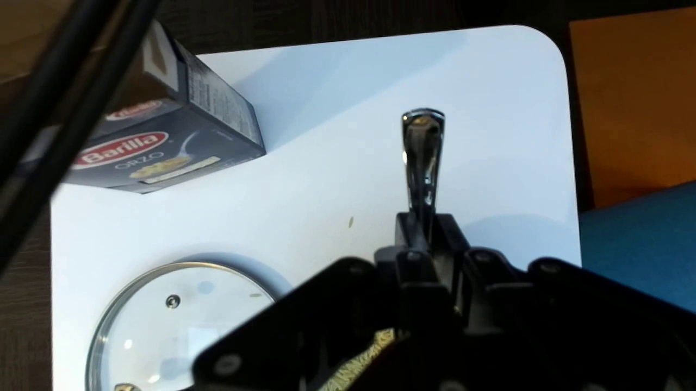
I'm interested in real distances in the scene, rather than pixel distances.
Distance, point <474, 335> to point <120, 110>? 6.5 inches
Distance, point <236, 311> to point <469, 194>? 7.7 inches
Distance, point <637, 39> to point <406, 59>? 34.2 inches
